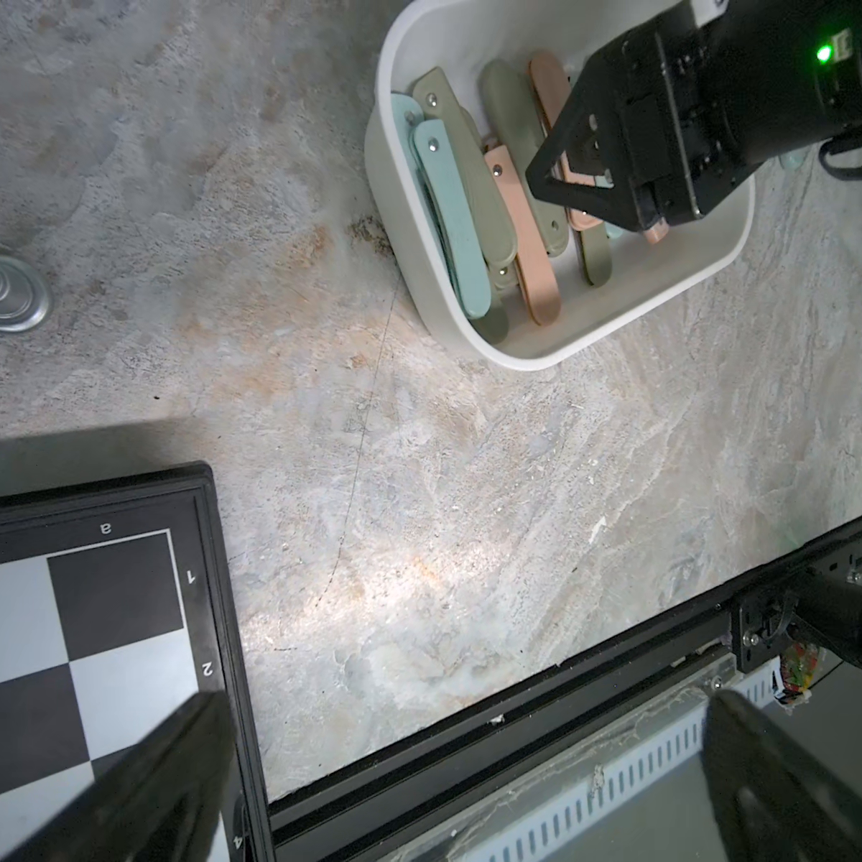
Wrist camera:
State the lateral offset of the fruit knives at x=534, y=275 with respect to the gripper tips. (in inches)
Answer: 1.7 inches to the right
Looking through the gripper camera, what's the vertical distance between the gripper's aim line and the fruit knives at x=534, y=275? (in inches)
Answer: 1.5 inches up
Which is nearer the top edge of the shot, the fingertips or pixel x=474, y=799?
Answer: the fingertips
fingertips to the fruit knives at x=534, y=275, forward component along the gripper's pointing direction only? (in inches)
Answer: roughly 9.5 inches
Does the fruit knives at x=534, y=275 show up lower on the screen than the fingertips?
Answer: no
